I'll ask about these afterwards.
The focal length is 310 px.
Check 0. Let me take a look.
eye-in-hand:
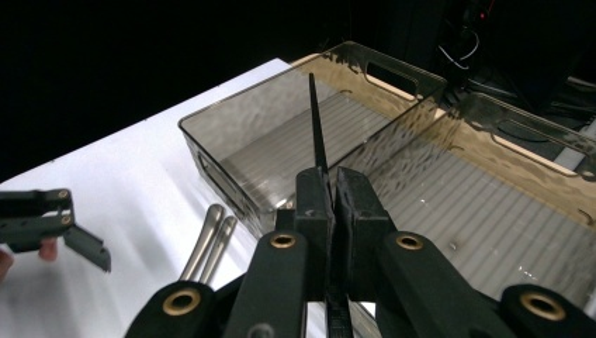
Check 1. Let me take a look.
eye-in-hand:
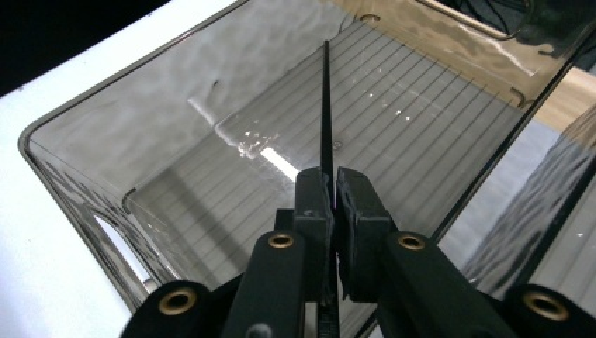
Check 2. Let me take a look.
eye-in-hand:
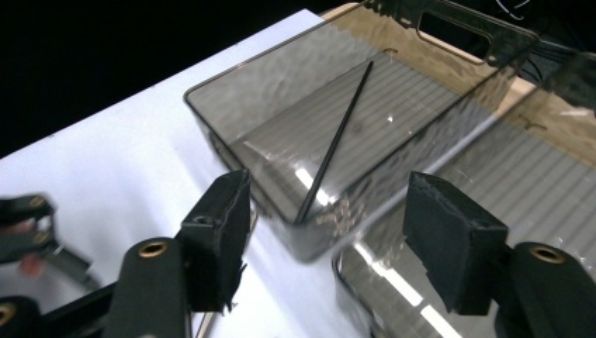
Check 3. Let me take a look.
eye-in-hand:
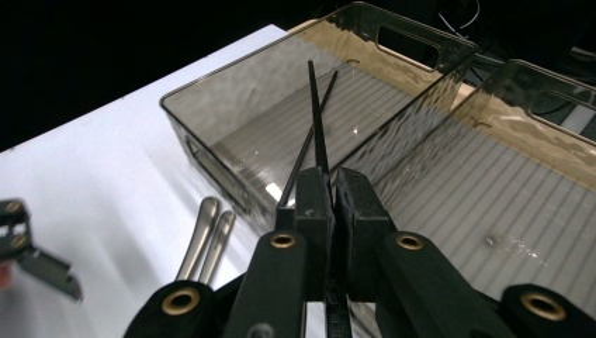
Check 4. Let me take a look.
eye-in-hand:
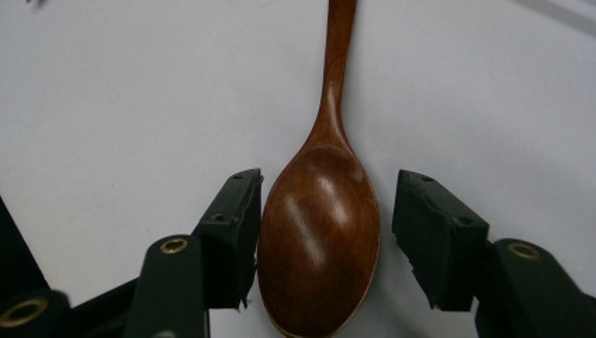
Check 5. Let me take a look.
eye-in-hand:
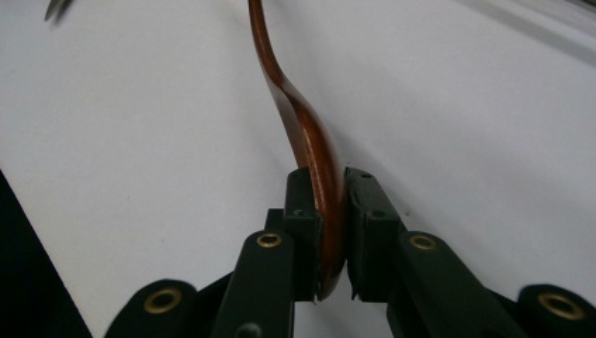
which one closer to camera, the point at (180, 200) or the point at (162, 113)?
The point at (180, 200)
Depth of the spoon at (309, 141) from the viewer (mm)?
~86 mm
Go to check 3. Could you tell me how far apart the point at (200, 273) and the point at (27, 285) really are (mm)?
~139 mm
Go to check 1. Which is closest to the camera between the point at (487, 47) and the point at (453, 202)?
The point at (453, 202)
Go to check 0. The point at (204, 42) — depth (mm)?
~847 mm
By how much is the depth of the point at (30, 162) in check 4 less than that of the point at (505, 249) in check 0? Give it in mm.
128 mm
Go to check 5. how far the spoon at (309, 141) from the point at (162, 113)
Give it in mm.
~108 mm
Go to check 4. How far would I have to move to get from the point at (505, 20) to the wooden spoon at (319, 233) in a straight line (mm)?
~136 mm
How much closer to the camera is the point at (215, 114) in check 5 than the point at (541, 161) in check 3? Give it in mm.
135 mm
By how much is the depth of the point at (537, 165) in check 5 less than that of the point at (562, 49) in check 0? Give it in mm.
978 mm
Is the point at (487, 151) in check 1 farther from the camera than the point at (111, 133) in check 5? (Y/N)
Y
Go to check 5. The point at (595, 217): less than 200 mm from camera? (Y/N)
Y
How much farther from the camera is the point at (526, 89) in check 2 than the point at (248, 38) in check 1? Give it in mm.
114 mm
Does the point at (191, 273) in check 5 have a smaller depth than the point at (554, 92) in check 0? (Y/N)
Y
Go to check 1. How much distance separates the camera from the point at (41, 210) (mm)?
~199 mm
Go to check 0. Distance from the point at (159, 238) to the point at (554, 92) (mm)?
~1448 mm
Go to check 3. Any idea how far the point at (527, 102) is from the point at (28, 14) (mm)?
~681 mm
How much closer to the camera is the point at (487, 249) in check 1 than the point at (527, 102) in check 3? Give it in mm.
118 mm
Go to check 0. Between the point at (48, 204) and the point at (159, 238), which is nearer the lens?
The point at (48, 204)
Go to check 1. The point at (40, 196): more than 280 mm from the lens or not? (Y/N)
N
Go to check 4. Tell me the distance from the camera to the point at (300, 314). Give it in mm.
~79 mm
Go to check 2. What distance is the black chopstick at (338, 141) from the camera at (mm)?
~300 mm
